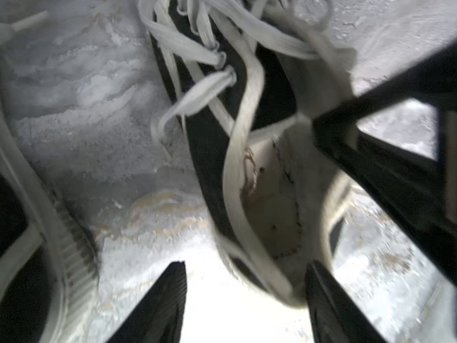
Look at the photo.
What's the planar correction from the current tool axis to the shoe at 211,31? Measure in cm. Answer: 1.8 centimeters to the left, 8.2 centimeters up
Is the shoe at 211,31 still farther away than 4 centimeters along the line the tool tip is pointing? Answer: yes
